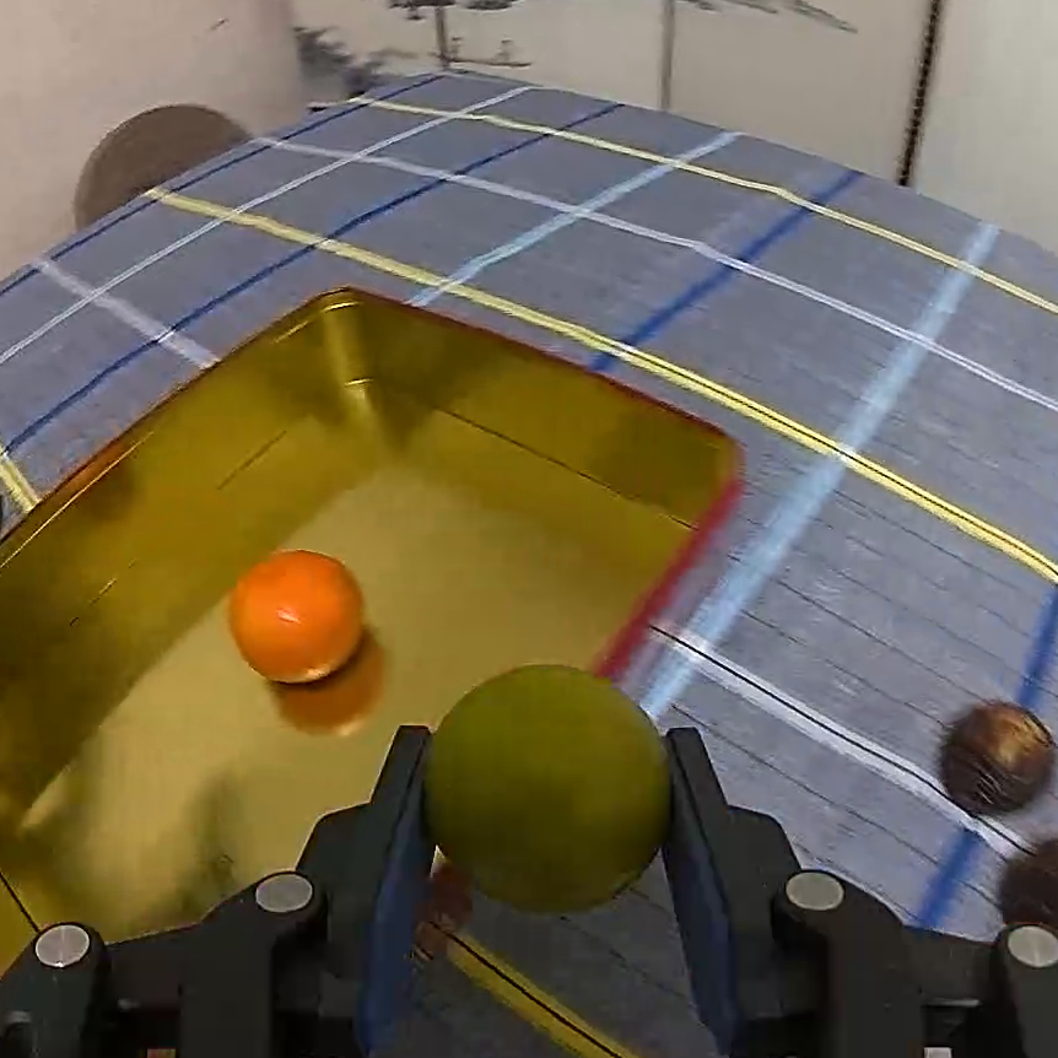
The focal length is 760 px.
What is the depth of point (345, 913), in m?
0.075
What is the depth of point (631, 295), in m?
0.348
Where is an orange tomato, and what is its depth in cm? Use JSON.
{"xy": [295, 606], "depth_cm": 19.9}
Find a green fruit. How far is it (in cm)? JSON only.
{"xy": [548, 767], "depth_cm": 9.5}
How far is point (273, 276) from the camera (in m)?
0.380
